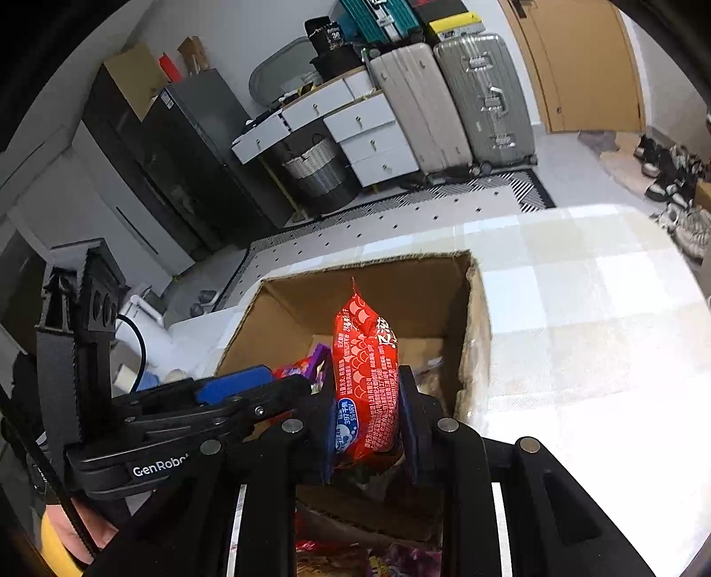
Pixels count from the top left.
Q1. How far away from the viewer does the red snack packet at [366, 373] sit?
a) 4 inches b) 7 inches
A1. a

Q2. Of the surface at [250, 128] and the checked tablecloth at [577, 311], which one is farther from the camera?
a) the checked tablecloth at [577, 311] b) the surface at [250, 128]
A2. b

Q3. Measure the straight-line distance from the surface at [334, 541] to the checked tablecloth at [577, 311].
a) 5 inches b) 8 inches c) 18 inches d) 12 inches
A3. d

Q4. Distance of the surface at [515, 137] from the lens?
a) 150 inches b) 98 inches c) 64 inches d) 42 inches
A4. d

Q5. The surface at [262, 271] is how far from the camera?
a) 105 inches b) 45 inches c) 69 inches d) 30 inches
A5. c

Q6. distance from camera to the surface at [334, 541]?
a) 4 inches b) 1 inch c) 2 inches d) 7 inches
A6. d

